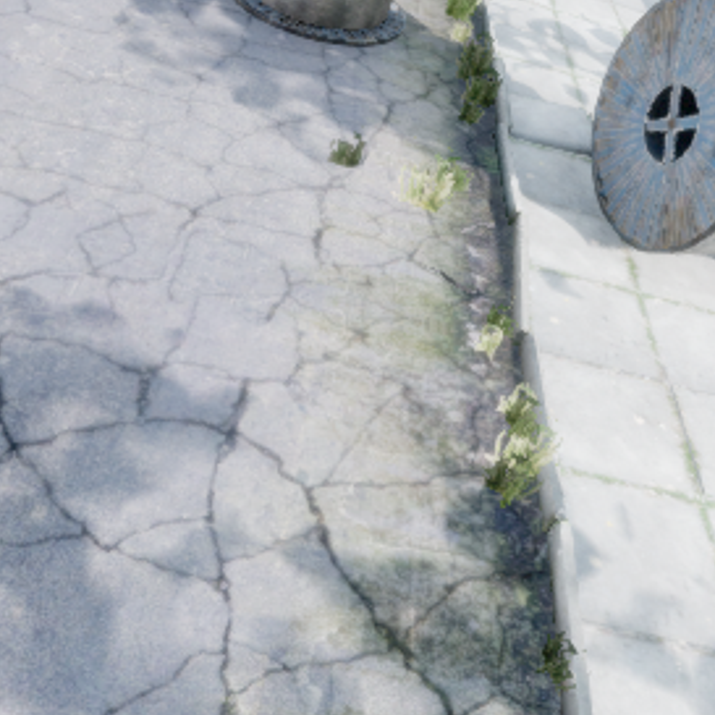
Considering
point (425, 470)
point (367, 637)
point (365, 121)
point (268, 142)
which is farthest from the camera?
point (365, 121)

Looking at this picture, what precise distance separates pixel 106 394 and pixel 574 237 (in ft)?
13.8

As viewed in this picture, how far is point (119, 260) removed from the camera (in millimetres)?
5362

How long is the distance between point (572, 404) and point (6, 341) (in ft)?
11.5

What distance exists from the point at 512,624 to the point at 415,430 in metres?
1.22

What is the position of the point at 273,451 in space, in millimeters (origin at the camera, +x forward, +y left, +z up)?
(4641, 466, -497)

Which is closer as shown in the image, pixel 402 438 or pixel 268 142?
pixel 402 438

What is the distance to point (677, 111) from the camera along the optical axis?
6.58 meters

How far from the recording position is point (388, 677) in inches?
155

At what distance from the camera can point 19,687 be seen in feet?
11.4

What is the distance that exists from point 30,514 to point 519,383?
10.2 feet

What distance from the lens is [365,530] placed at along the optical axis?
4454mm

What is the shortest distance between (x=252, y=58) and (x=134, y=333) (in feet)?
12.9

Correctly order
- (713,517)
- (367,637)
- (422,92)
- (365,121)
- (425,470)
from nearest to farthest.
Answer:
(367,637) < (425,470) < (713,517) < (365,121) < (422,92)

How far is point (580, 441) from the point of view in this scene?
5346 millimetres

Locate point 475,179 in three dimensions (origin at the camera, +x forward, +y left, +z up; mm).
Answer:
(7288, -1027, 1591)

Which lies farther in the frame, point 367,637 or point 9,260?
point 9,260

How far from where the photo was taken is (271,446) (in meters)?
4.66

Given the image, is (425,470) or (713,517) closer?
(425,470)

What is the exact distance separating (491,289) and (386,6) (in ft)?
14.1

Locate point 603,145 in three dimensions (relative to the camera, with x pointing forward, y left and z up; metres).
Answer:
(7.46, -2.20, 1.93)

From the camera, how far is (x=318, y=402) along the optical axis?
4982 mm

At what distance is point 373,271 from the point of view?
5995 mm
